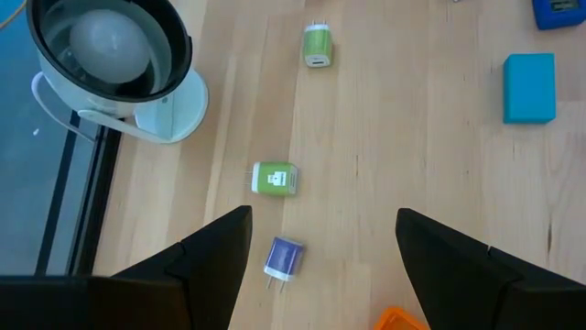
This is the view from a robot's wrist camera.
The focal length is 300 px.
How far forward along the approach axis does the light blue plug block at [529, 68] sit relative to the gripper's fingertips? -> Around 7.2 inches.
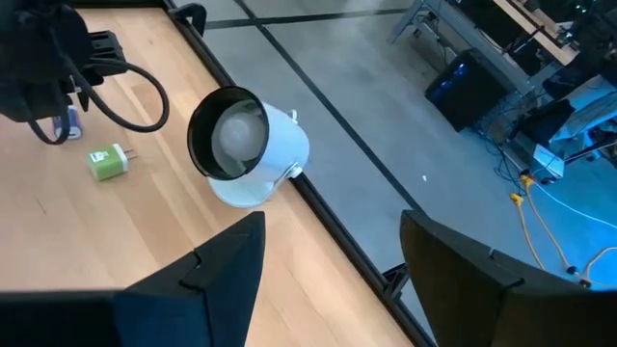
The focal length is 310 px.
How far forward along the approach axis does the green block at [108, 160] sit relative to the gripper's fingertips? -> Around 10.9 inches.
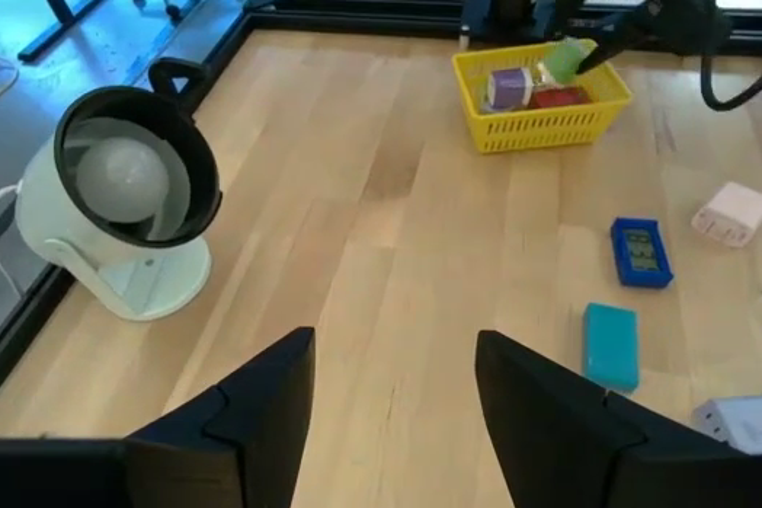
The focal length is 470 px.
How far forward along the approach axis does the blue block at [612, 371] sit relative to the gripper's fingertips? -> Around 7.5 inches.
